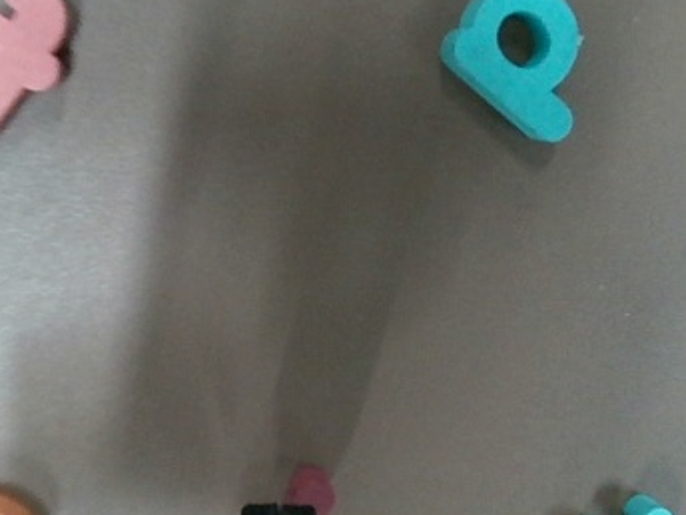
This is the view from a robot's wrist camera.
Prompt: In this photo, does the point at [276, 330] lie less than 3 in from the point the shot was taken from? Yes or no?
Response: no

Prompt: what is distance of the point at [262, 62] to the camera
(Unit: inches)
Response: Approximately 6.1 in.

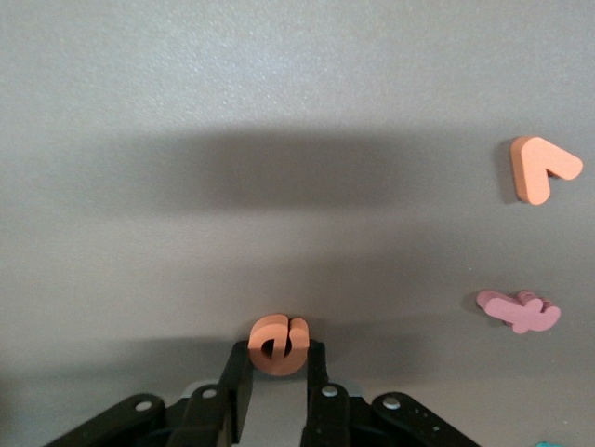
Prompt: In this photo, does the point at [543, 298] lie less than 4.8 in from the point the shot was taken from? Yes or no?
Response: no

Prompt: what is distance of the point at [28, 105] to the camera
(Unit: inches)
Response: Approximately 4.9 in.

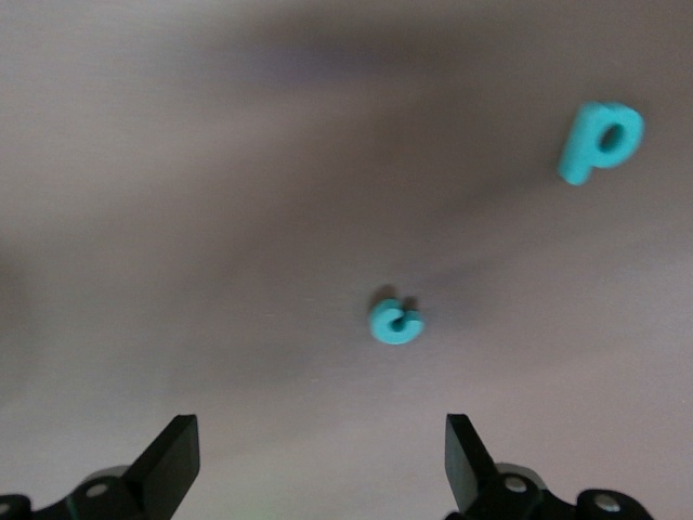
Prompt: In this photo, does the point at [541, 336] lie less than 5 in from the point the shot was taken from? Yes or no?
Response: no

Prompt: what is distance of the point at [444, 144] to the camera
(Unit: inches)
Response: Approximately 6.6 in.

